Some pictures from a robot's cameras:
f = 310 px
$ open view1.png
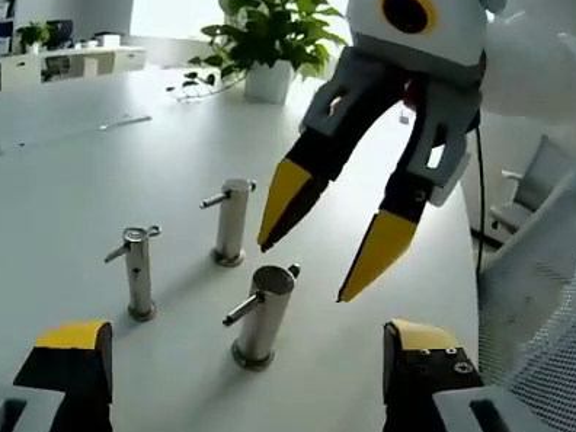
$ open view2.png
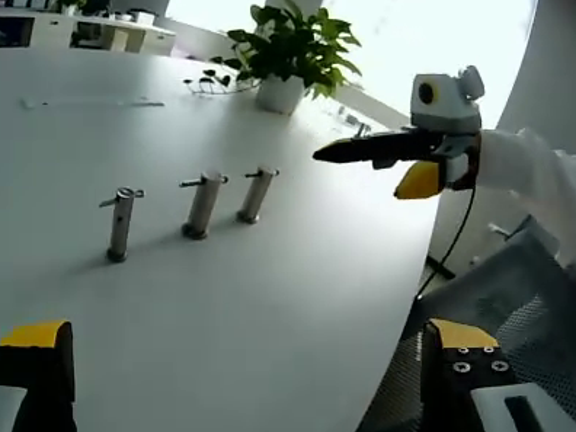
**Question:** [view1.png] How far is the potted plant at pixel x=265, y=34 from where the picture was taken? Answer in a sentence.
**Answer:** The distance between the camera and the potted plant at pixel x=265, y=34 comes out to 70.7cm.

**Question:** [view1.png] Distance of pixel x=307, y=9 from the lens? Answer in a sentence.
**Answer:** Pixel x=307, y=9 is at a depth of 70.2cm.

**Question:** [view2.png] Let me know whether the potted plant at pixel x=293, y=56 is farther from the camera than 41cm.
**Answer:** yes

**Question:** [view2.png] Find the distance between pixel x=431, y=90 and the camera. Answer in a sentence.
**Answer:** Pixel x=431, y=90 is at a depth of 27.5cm.

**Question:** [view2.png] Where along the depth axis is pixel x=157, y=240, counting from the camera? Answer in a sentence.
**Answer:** Along the camera's viewing axis, pixel x=157, y=240 is 25.7cm out.

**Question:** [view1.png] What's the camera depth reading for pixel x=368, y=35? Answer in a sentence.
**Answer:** Measured from the camera, pixel x=368, y=35 is 13.5cm away.

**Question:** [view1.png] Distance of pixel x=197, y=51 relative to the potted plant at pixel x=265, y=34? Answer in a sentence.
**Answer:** Taking depth into account, the potted plant at pixel x=265, y=34 and pixel x=197, y=51 are 276.2cm apart.

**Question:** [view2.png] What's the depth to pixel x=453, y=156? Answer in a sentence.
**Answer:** Pixel x=453, y=156 lies at roughly 26.2cm from the camera.

